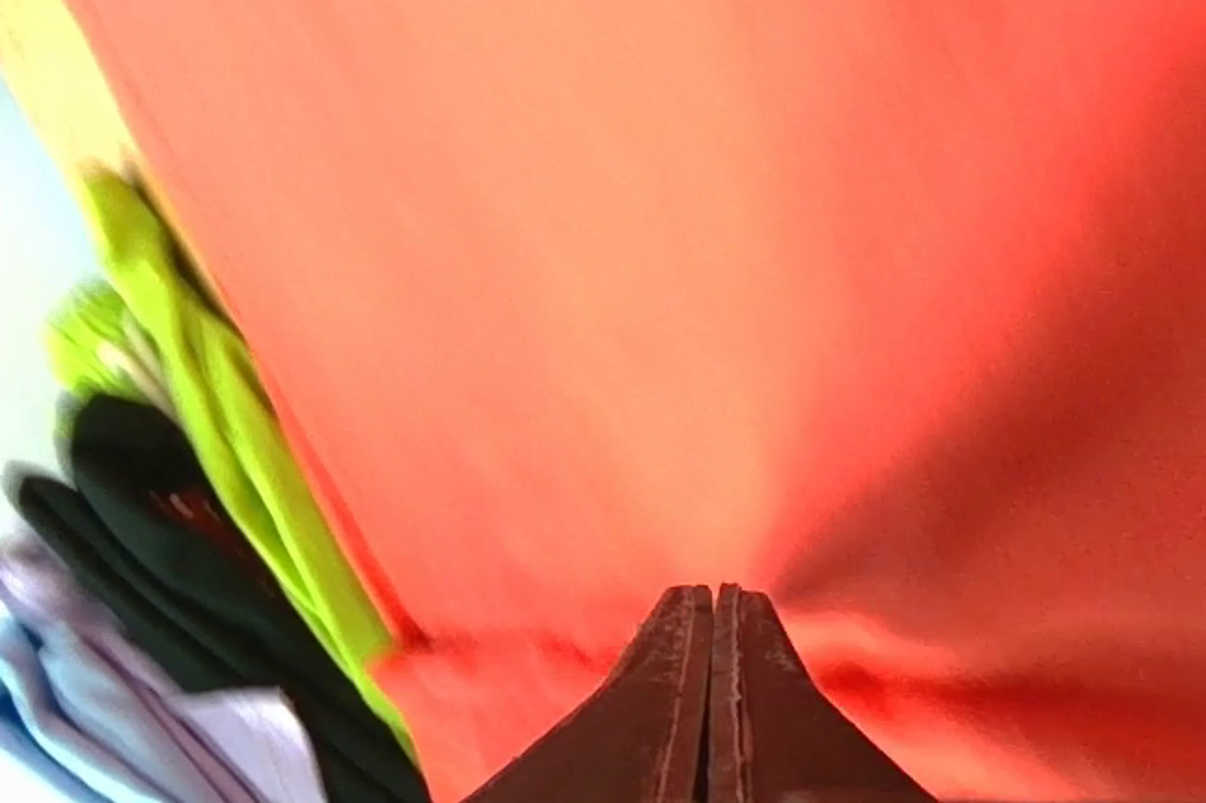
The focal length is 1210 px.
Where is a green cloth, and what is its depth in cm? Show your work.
Position in the image: (226, 414)
Edge pixels: (107, 174), (377, 714)
Apparent size = √((377 − 107)² + (714 − 174)²) = 604 px
Real size ≈ 22.4 cm
Distance from the camera = focal length × real size / apparent size = 1210 × 22.4 / 604 = 44.9 cm
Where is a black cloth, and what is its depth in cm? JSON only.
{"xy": [142, 535], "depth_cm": 41.2}
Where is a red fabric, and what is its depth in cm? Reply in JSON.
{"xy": [1145, 246], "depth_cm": 9.9}
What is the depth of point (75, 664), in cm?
41.4
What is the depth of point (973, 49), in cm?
10.4
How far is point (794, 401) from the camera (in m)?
0.153
